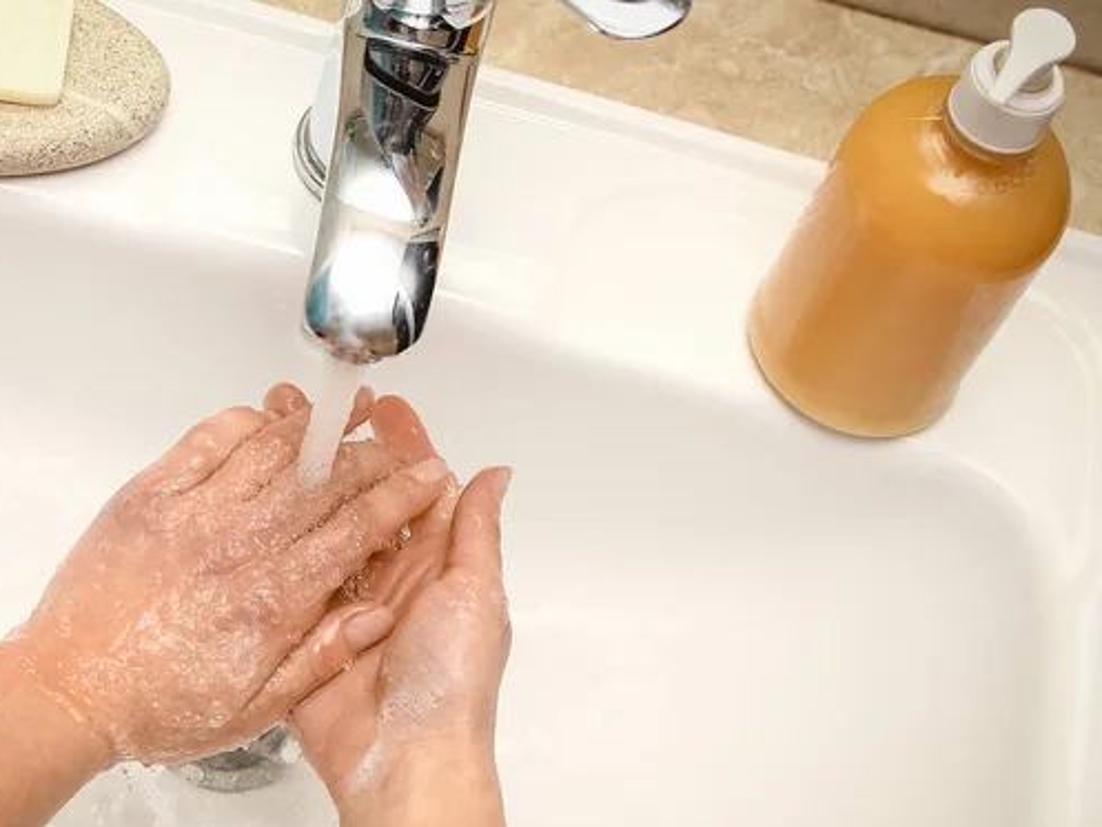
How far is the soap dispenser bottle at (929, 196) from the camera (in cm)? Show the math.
Opposite edges: (1066, 18), (800, 414)
Actual span ≈ 17.6 cm
Apparent span = √((1066 - 800)² + (414 - 18)²) = 477 px
Focal length ≈ 1350 px
Distance = focal length · actual span / apparent span = 1350 · 17.6 / 477 = 49.8 cm
